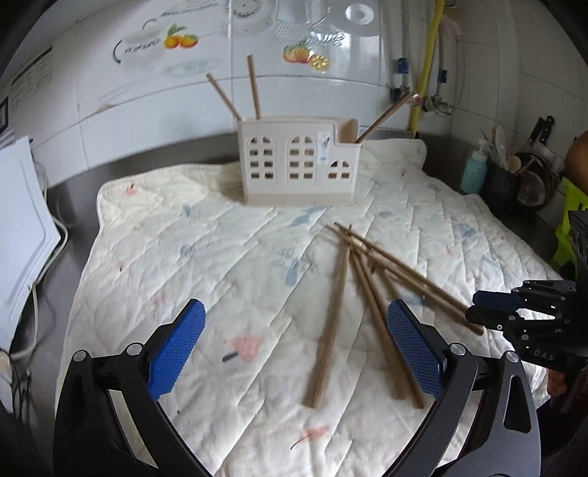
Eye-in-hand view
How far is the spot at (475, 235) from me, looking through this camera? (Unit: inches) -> The depth is 12.0in.
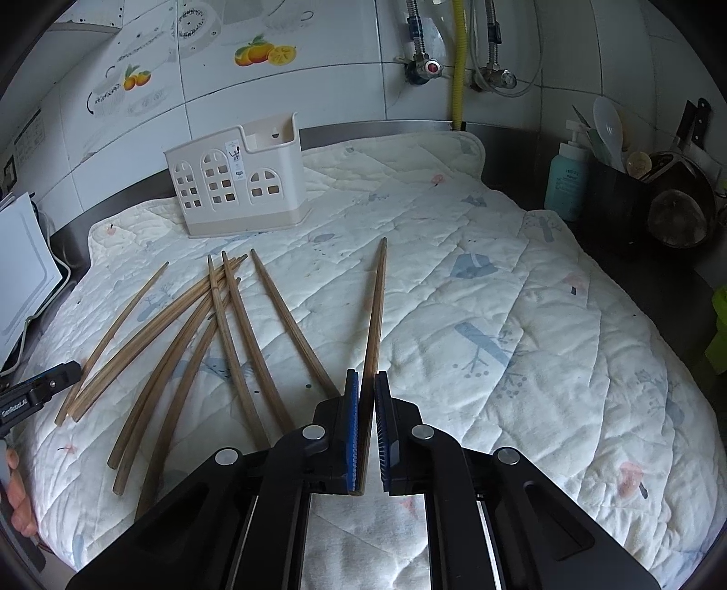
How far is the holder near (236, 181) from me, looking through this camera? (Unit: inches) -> The depth is 11.5in.
